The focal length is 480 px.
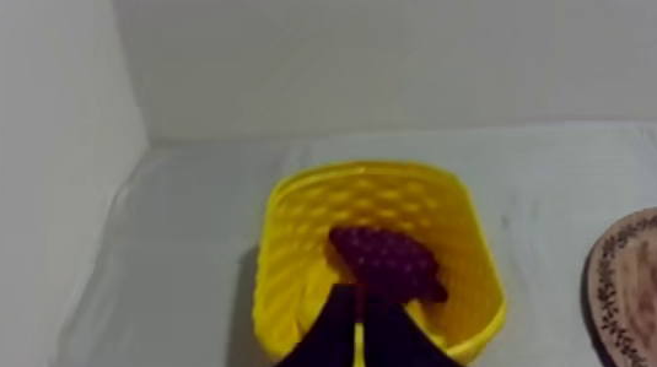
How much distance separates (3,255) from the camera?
1.253 feet

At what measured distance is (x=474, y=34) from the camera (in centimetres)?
60.3

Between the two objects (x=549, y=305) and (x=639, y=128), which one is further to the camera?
(x=639, y=128)

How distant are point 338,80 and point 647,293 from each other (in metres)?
0.482

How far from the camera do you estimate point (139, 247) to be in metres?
0.556

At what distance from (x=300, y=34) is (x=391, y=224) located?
29.7 centimetres

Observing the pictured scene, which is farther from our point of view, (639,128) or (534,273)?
(639,128)

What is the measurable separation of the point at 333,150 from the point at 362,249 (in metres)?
0.251

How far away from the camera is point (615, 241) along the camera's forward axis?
1.486 ft

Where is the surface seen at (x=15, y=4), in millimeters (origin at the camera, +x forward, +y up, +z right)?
(391, 186, -329)

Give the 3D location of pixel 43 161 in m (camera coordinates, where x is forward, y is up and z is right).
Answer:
(0.458, 0.025, -0.316)

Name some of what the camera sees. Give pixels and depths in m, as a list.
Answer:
- pale wall (427, 37): 0.610 m

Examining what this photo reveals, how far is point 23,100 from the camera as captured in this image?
42.2cm

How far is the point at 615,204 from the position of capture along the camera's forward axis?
0.508m

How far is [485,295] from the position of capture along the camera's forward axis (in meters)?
0.346

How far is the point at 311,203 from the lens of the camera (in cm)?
46.5

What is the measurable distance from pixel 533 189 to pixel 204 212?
16.34 inches

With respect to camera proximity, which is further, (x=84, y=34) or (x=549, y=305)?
(x=84, y=34)
